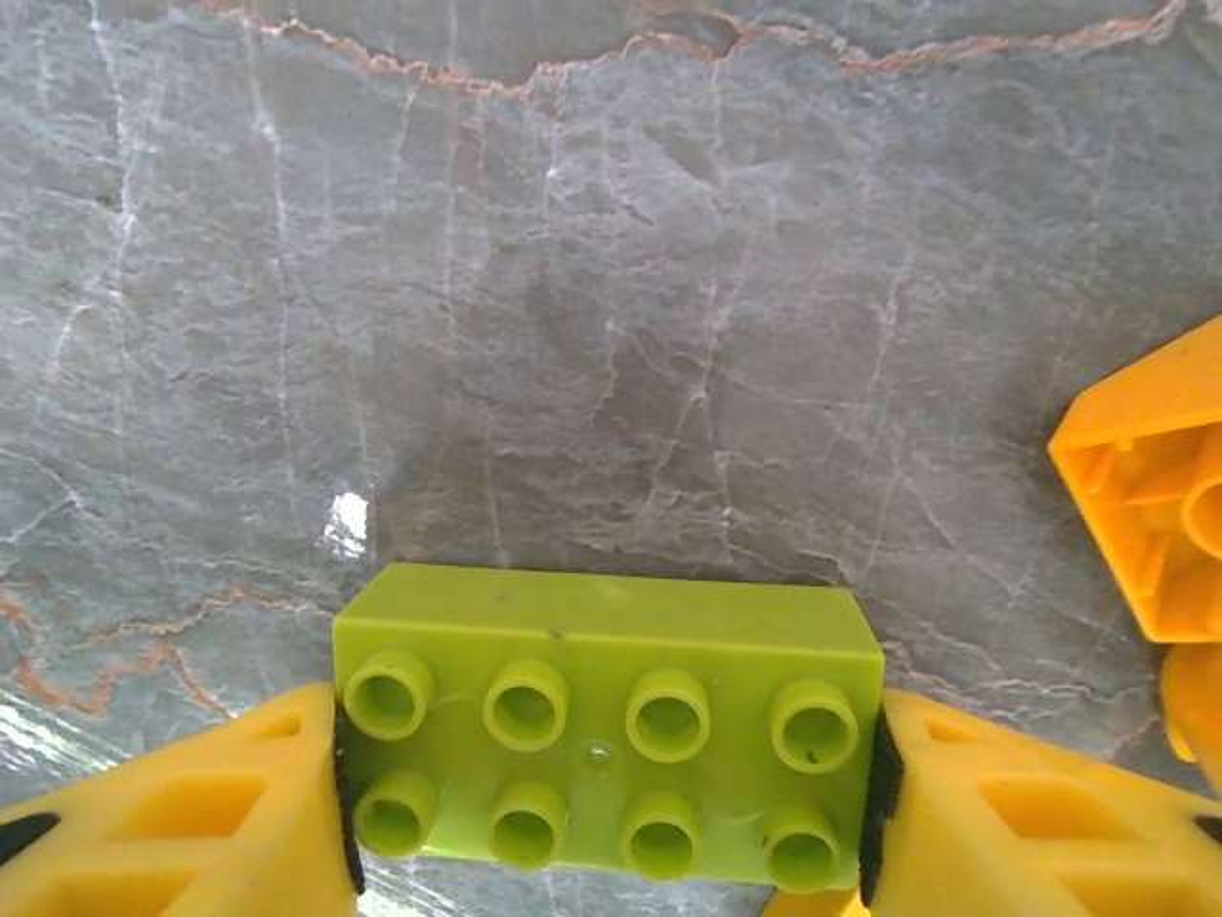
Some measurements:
Give me the depth of the lime green brick. (in m)
Answer: roughly 0.084 m
Let's figure out how wide the lime green brick is. (in m)
Answer: roughly 0.035 m
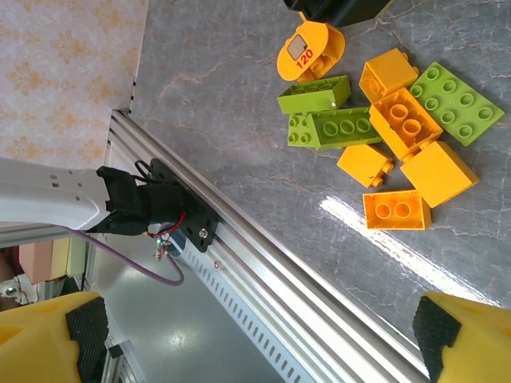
Give me the depth of the lime green lego located at (457, 107). (in m)
Answer: roughly 0.229 m
